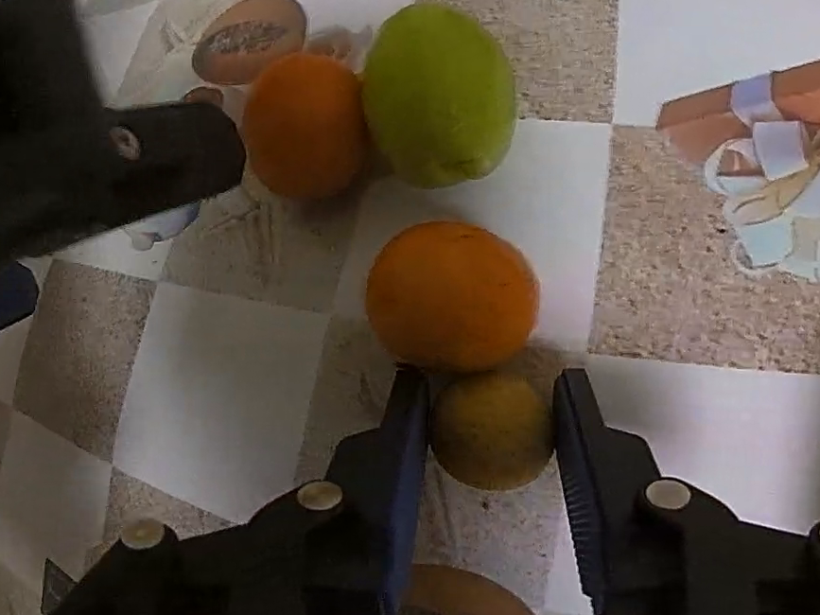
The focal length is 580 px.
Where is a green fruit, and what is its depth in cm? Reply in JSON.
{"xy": [437, 84], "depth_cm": 12.8}
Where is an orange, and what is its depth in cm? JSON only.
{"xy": [452, 298], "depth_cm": 11.1}
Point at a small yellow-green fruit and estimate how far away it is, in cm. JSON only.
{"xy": [489, 426], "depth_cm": 11.0}
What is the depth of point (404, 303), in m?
0.113
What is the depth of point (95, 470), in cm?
14.4
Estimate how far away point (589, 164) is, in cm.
14.8
